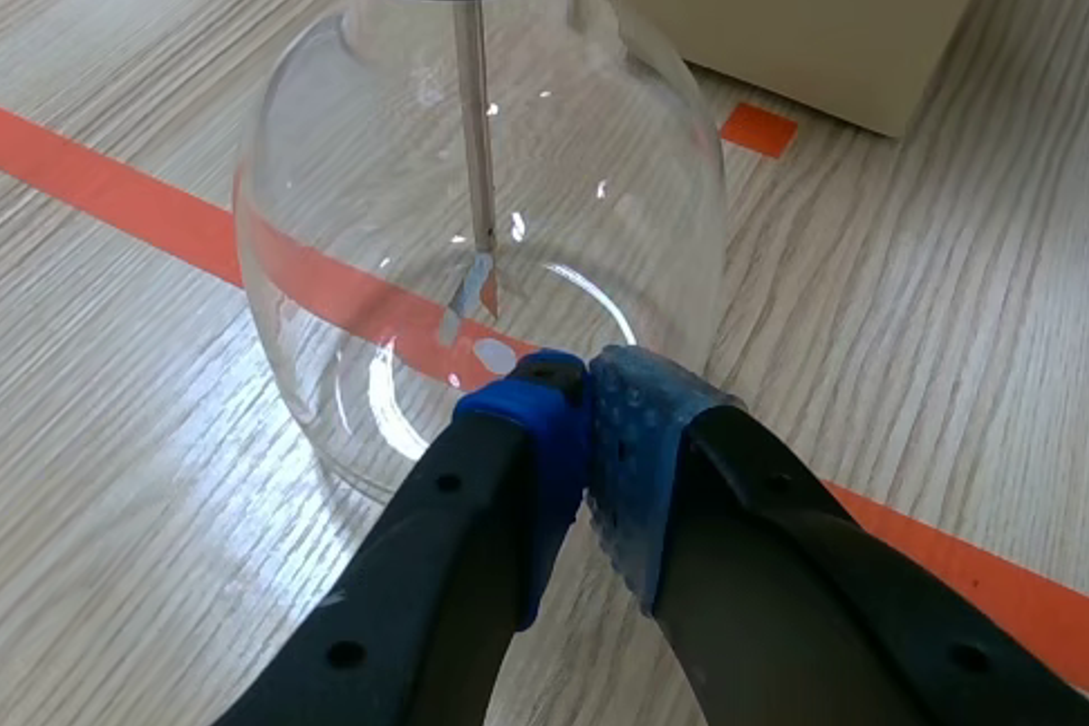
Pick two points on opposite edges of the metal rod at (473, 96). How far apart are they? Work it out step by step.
Real size ≈ 3.8 cm
Endpoints: (466, 0), (486, 252)
Apparent size = sqrt((486 - 466)^2 + (252 - 0)^2) = 253 px
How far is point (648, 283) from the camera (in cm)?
16.0
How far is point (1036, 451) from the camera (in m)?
0.201
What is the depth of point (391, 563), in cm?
7.8
